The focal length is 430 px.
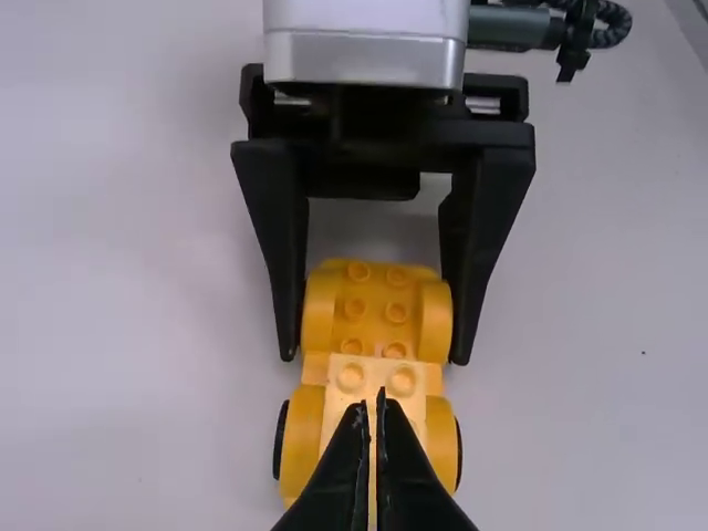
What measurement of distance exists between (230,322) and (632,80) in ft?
1.013

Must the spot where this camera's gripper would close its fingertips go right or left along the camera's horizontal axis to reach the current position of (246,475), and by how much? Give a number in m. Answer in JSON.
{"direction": "left", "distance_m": 0.043}

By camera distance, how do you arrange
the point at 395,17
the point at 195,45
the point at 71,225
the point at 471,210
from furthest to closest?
the point at 195,45, the point at 71,225, the point at 471,210, the point at 395,17

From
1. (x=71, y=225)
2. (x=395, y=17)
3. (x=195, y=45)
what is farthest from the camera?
(x=195, y=45)

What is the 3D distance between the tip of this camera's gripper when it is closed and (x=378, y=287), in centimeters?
8.2

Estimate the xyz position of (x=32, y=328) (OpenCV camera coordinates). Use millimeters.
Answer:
(-135, 24, 174)

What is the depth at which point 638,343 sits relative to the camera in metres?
0.197

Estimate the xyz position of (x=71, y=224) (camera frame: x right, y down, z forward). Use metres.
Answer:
(-0.136, -0.021, 0.199)

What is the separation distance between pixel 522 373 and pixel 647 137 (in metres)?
0.188

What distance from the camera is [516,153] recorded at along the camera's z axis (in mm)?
143

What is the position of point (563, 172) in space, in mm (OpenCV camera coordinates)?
(115, -56, 247)

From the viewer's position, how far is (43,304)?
0.587 feet

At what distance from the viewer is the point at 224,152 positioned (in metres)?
0.230

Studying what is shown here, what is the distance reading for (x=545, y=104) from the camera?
27.5 centimetres

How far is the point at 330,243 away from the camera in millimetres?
208

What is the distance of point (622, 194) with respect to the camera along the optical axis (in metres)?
0.242

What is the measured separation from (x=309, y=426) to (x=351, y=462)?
0.231ft

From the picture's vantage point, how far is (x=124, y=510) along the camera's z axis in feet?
0.481

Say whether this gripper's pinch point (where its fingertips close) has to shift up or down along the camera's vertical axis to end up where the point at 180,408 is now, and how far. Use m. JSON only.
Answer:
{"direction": "down", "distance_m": 0.019}

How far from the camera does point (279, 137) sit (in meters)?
0.144

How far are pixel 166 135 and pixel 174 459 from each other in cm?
16.5

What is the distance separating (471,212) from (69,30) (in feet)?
0.924

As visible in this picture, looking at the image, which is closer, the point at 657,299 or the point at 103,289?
the point at 103,289

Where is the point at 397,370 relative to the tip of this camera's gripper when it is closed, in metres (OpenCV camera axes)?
(0.011, -0.002, 0.045)

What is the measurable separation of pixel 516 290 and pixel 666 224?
10.4cm

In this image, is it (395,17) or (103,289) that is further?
(103,289)
